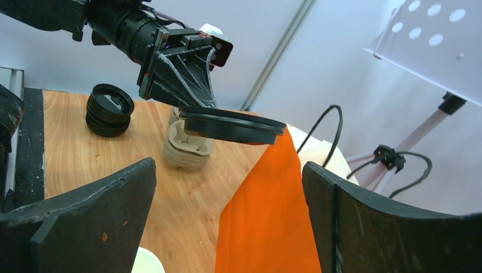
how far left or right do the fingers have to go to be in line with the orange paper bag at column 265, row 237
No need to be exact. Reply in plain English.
Looks like 4 centimeters to the right.

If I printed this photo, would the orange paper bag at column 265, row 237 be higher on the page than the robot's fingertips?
No.

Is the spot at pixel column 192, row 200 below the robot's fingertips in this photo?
Yes.

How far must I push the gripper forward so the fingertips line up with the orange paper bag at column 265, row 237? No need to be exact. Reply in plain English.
The orange paper bag at column 265, row 237 is 2 centimeters ahead.

